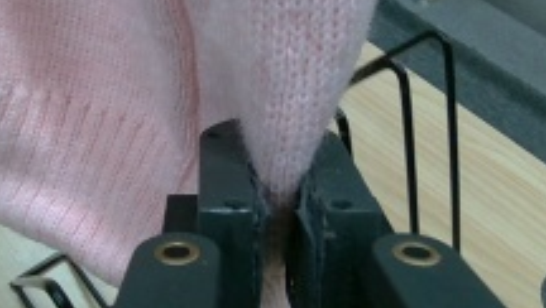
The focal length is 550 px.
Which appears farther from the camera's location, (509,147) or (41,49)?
(509,147)

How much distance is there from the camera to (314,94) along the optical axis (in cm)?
8.5

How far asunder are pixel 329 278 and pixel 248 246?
0.012m

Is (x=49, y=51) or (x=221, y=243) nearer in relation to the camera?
(x=221, y=243)

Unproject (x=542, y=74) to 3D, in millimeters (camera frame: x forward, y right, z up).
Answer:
(1381, 643, 194)

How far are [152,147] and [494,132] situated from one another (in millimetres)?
342

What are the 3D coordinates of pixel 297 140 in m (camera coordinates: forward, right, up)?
(0.088, 0.004, 0.002)

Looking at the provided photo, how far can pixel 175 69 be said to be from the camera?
12.4 cm

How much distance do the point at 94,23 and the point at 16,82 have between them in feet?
0.094

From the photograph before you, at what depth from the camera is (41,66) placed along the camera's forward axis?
0.144 m

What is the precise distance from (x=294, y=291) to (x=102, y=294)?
239 millimetres

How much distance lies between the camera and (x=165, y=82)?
0.428 feet

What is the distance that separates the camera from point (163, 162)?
146 mm

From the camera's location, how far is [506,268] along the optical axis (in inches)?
14.07

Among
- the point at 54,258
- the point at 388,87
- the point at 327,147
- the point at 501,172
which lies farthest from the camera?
the point at 388,87

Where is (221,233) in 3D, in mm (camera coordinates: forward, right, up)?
(78, -8, -11)

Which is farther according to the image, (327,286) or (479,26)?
(479,26)

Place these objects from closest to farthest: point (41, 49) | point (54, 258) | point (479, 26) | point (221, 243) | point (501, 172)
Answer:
point (221, 243), point (41, 49), point (54, 258), point (501, 172), point (479, 26)

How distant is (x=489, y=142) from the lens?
0.418 m

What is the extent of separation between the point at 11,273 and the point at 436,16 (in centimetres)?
135.5

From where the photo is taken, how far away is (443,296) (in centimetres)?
6.5

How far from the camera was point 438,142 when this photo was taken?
0.410 m

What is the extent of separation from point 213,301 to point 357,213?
2.7 centimetres
